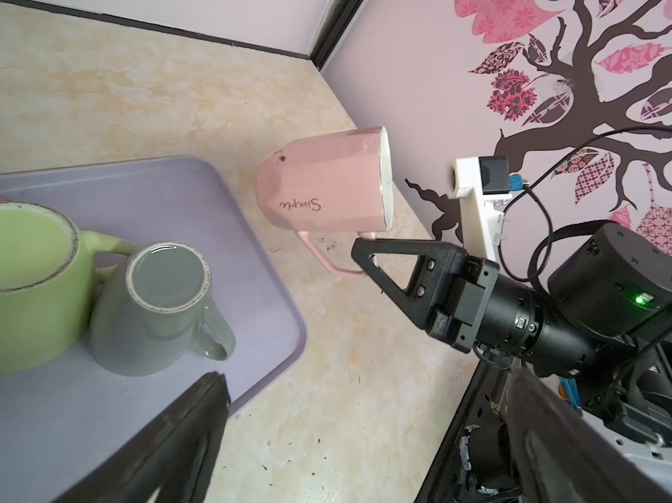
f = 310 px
Relative to the camera, the grey mug @ (154, 308) sits at a depth of 0.204 m.
In reality, the grey mug @ (154, 308) is 0.088 m wide.
In camera coordinates, the light green mug @ (6, 277) has a depth of 0.169 m.
